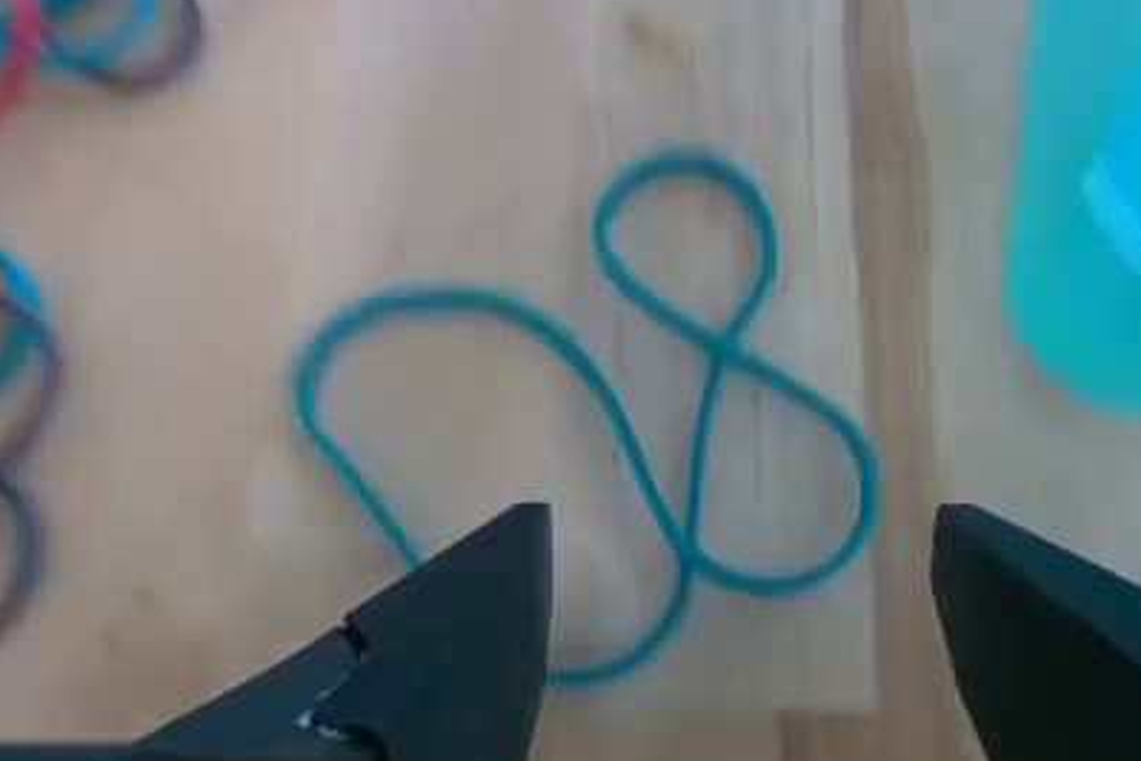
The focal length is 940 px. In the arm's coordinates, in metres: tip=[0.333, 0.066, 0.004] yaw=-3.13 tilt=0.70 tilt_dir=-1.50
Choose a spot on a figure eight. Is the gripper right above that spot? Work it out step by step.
Figure eight: at (621, 430)
Spot straight below the gripper: (761, 574)
Offset right in the image ≈ -0.019 m
Offset up in the image ≈ 0.020 m
Image right, in the arm's axes = (cos(yaw), sin(yaw)) = (cos(-3.13), sin(-3.13)) = (-1.000, -0.012)
Image up, in the arm's axes = (-sin(yaw), cos(yaw)) = (0.012, -1.000)
Move = offset right × image right + offset up × image up = -0.019 × (-1.000, -0.012) + 0.020 × (0.012, -1.000) = (0.019, -0.020) m
Goal = tip + move = (0.333, 0.066) + (0.019, -0.020) = (0.352, 0.046) m
Length of the move = √(0.019² + (-0.020)²) = 0.028 m
Lined up (within 0.02 m)? 0.028 ≥ 0.02, so no
